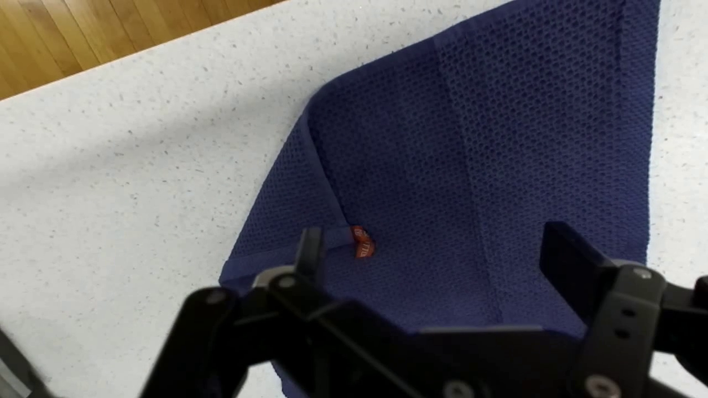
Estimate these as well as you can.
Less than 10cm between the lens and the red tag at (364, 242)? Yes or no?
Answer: No.
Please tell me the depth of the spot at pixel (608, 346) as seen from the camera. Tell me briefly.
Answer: Estimated at 8.0cm.
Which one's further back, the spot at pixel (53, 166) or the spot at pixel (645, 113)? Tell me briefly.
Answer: I think the spot at pixel (53, 166).
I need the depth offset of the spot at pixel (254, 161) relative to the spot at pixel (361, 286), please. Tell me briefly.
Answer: Around -4.6cm, I think.
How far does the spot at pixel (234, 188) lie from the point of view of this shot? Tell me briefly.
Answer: That's 31.5cm.
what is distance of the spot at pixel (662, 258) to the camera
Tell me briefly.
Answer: Looks like 32.6cm.
